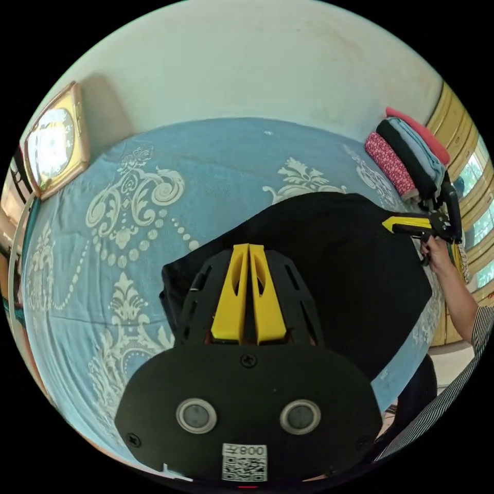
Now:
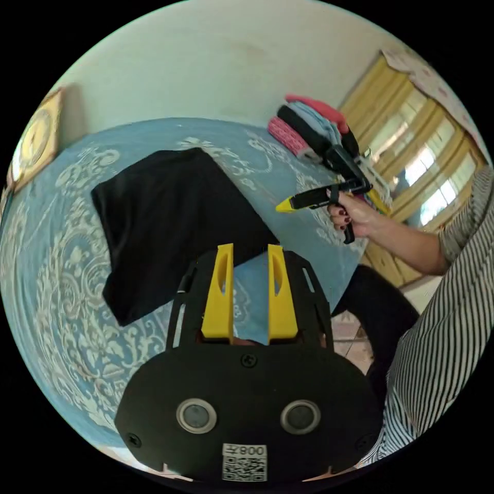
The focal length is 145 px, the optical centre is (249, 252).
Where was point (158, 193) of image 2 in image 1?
hidden
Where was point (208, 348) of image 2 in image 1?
on the gripper
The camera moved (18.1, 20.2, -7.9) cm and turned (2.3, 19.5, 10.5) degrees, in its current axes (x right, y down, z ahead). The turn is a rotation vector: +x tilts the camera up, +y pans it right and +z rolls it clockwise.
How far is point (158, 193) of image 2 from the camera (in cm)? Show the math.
In image 1: hidden, so can't triangulate
Estimated depth ≈ 24.7 cm
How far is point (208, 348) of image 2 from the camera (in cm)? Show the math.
In image 1: it moves with the camera, so can't triangulate
Estimated depth ≈ 5.0 cm
